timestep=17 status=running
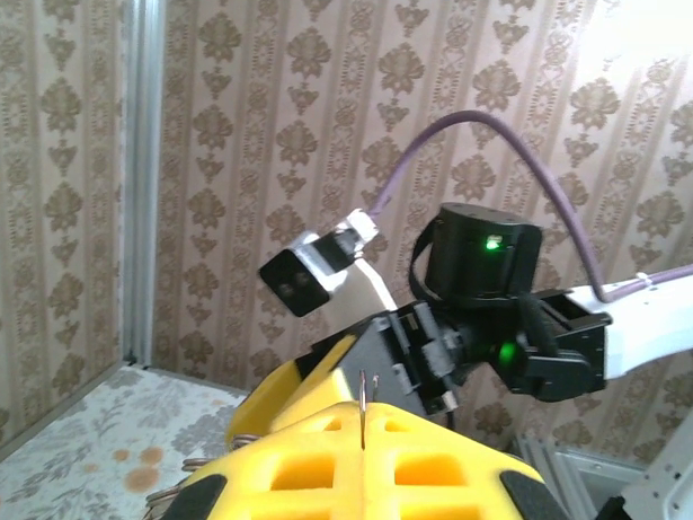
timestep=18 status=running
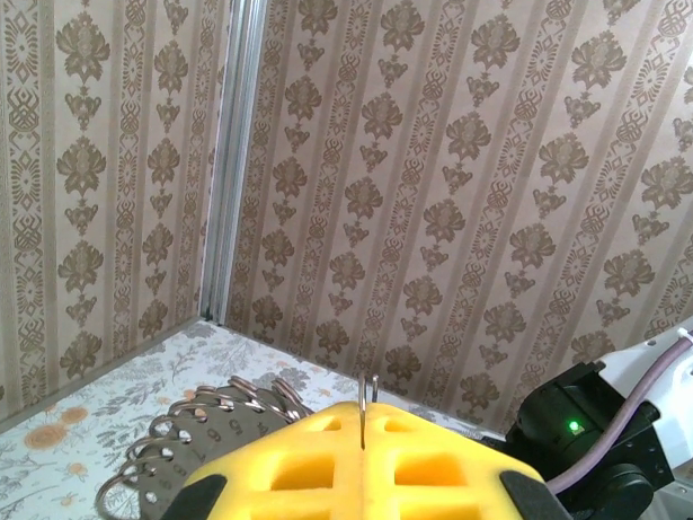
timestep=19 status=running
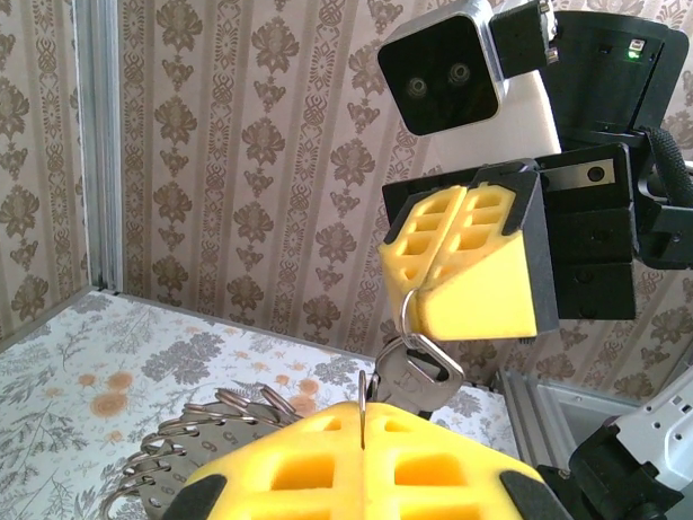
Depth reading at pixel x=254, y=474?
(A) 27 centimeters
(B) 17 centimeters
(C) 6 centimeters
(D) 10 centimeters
(C) 6 centimeters
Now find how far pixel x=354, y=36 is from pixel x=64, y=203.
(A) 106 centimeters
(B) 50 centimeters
(B) 50 centimeters
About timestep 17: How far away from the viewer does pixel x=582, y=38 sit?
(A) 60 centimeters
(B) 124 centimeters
(A) 60 centimeters
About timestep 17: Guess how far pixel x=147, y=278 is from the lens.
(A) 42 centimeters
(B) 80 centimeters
(B) 80 centimeters
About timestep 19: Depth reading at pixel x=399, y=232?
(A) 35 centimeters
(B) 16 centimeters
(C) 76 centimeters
(B) 16 centimeters
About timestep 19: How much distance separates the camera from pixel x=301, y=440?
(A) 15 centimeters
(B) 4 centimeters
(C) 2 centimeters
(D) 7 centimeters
(D) 7 centimeters
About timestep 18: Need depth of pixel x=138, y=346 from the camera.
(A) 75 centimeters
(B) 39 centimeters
(A) 75 centimeters
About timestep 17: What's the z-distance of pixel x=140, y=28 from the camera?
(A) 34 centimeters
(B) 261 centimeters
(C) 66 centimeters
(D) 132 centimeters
(C) 66 centimeters
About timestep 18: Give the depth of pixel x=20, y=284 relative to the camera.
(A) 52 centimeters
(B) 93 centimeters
(A) 52 centimeters
